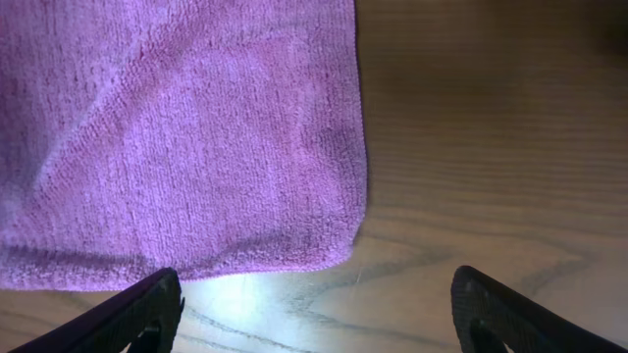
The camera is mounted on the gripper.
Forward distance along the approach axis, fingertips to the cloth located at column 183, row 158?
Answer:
5.3 inches
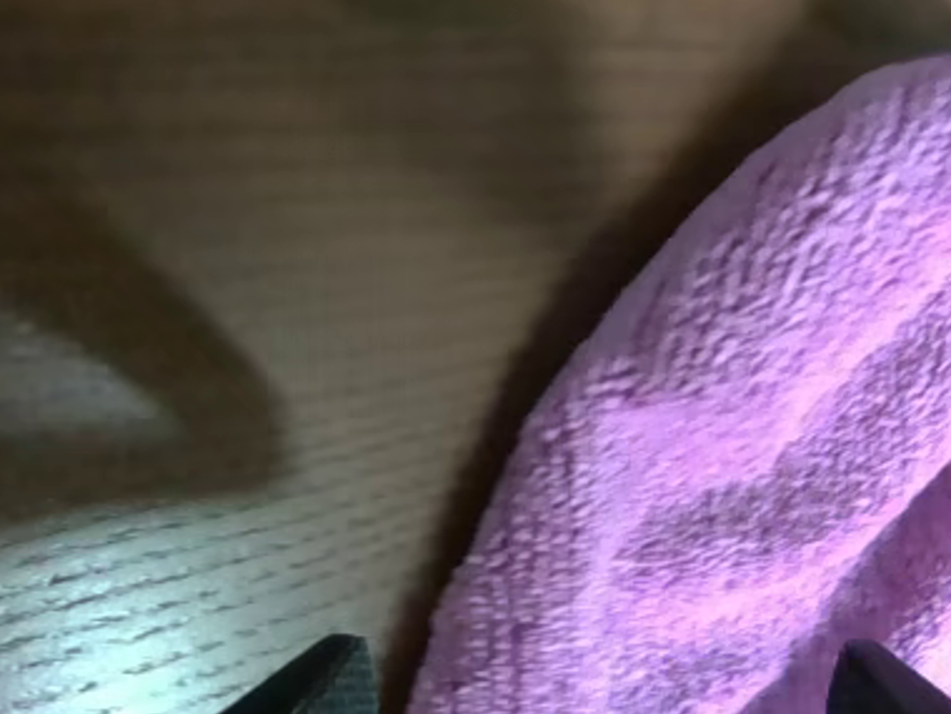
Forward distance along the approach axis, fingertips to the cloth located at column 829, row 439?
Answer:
2.9 inches
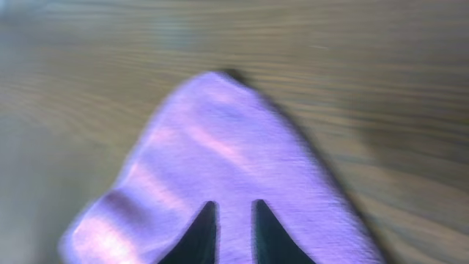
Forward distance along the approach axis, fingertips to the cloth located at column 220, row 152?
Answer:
4.8 inches
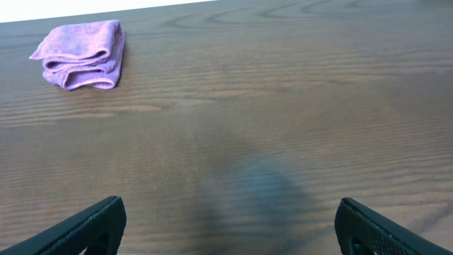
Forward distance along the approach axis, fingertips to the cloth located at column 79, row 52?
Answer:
11.1 inches
